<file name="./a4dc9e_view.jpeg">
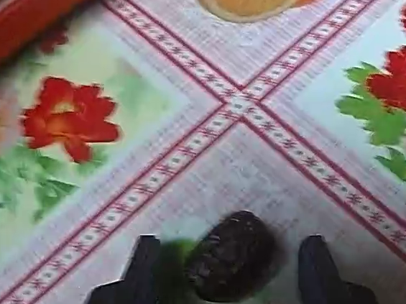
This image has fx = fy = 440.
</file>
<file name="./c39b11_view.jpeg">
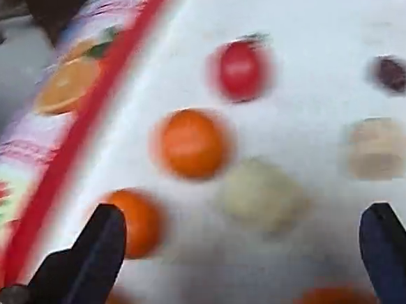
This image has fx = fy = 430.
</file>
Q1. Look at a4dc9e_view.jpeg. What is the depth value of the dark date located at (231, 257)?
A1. Approximately 11.8 centimetres

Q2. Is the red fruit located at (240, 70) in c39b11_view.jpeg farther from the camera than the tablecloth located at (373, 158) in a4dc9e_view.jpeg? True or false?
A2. True

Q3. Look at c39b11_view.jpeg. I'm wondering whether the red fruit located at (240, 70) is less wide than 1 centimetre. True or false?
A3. False

